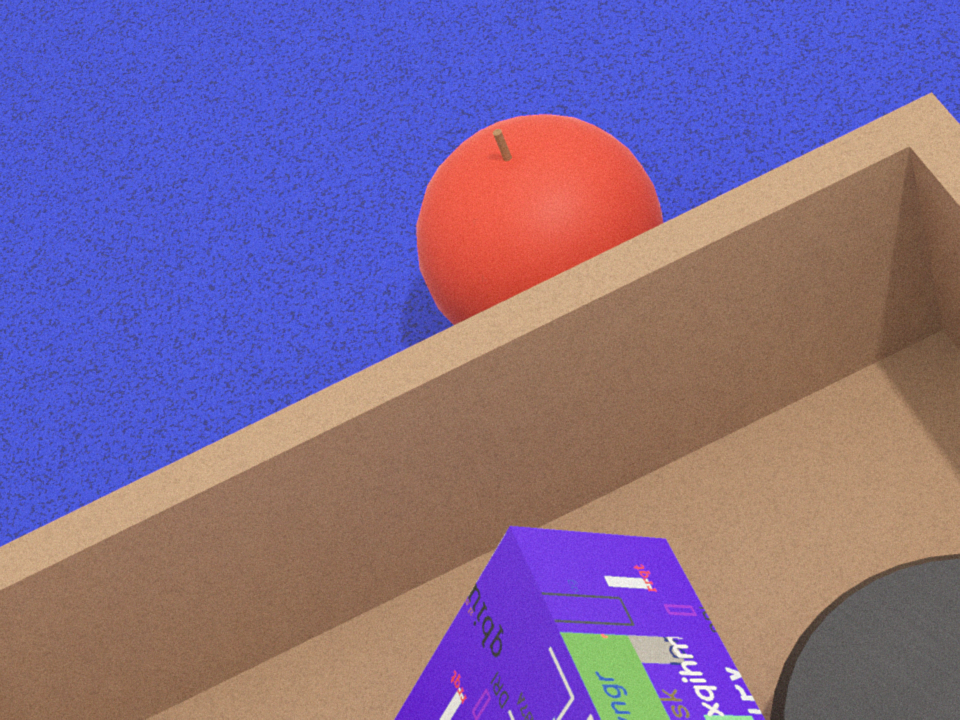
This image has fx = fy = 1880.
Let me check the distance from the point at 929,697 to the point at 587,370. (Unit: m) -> It's about 0.122 metres.
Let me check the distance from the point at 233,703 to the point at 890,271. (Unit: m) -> It's about 0.210 metres.
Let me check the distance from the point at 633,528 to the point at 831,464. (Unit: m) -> It's about 0.055 metres.
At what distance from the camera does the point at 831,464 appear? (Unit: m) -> Somewhere near 0.498 metres.
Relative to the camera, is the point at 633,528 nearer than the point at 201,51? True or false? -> True.
